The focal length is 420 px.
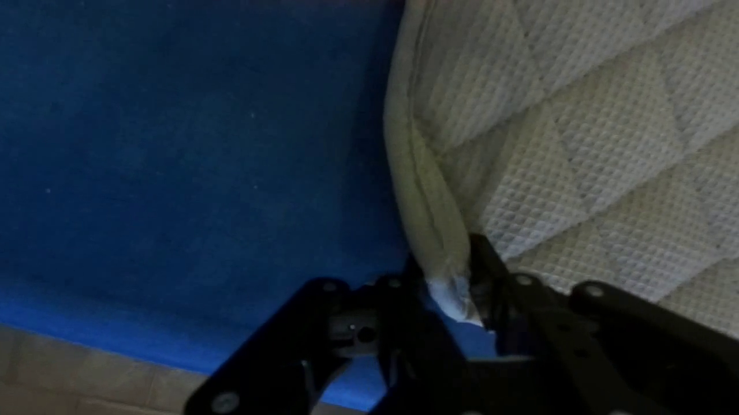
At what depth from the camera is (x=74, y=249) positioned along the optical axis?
0.141 metres

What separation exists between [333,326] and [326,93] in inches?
3.29

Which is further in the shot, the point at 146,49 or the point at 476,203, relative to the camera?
the point at 476,203

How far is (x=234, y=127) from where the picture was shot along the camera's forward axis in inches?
5.75

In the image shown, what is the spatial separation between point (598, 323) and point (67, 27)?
18.0 cm

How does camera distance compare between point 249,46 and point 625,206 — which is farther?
point 625,206

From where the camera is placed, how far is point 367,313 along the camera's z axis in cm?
11.6

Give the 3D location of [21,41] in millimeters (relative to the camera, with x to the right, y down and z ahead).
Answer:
(-107, -51, 130)

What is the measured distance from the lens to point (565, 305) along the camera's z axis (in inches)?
4.83

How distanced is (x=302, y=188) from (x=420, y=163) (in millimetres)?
43

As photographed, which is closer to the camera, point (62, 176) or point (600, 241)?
point (62, 176)

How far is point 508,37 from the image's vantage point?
15.5 cm

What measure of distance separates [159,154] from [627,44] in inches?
7.06

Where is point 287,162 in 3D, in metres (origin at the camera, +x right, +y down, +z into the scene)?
(-0.030, -0.017, 0.151)

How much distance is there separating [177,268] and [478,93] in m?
0.125

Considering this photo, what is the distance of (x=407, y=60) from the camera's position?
0.480 feet

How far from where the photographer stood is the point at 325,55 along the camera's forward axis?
149 millimetres

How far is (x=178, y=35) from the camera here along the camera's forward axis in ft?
0.454

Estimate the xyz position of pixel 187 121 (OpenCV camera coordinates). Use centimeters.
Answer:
(-6.2, -3.0, 14.3)

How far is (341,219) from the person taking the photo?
0.159 meters

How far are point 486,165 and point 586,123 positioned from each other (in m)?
0.045
